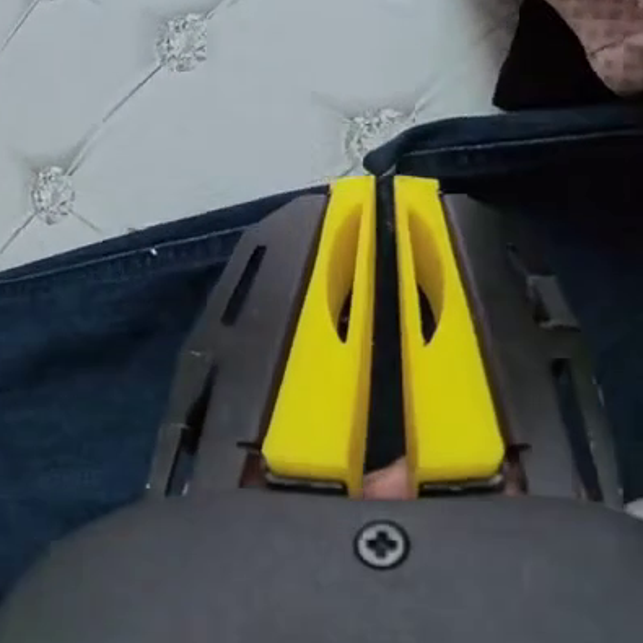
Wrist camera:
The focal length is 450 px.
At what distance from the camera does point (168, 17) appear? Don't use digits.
twenty-one centimetres
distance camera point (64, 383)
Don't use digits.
twenty-five centimetres
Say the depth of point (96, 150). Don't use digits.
twenty-three centimetres
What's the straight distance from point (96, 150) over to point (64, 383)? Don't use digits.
thirteen centimetres
